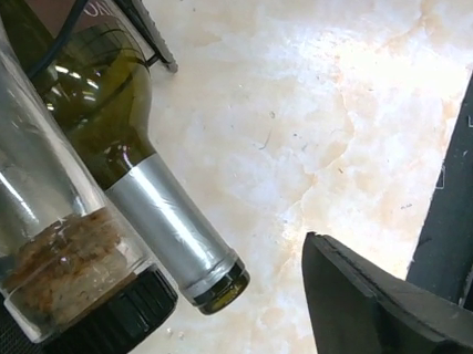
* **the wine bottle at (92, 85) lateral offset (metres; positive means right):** -0.04
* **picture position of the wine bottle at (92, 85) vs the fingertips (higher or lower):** higher
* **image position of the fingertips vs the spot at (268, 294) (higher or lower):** higher
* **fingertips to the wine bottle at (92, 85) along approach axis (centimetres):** 7
